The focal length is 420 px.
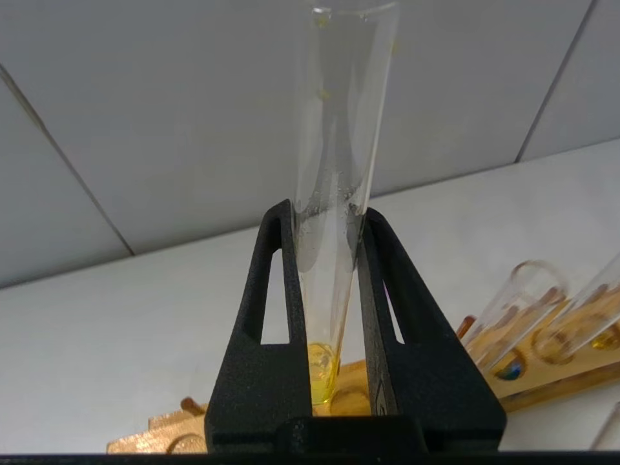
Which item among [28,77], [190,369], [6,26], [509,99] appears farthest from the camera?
[509,99]

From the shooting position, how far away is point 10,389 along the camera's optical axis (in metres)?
0.328

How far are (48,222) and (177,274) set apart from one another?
4.61 inches

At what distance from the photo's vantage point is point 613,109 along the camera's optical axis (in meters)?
0.415

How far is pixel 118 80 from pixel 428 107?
240mm

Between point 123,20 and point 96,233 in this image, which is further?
point 96,233

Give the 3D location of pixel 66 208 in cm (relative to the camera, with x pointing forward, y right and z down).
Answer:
(33.8, -20.4, -2.0)

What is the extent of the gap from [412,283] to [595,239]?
0.366m

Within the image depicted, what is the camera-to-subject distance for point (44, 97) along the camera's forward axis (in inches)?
10.24

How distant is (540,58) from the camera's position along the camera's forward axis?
339 mm

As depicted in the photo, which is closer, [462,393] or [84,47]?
[462,393]

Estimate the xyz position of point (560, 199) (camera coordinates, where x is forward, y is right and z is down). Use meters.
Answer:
(0.408, 0.240, -0.031)

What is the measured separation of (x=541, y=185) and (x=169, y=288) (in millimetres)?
374

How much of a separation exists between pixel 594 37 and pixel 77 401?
1.643 feet

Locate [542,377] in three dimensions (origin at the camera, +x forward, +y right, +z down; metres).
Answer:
(0.231, 0.126, 0.079)

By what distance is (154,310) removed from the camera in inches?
14.31

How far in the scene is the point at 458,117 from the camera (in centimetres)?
37.0

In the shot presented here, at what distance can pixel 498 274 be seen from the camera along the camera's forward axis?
0.365 metres

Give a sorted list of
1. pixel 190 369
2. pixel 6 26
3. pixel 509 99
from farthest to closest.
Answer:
pixel 509 99 → pixel 190 369 → pixel 6 26

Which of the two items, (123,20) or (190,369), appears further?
(190,369)

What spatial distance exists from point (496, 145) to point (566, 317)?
0.723 ft

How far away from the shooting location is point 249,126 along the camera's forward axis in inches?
12.76

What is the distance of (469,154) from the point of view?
41.4 centimetres
